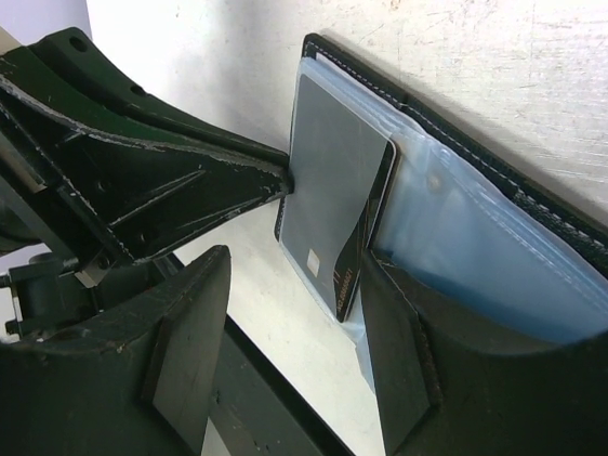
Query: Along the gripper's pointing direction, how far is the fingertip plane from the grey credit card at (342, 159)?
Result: Approximately 2.7 centimeters
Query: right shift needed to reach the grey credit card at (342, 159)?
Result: Yes
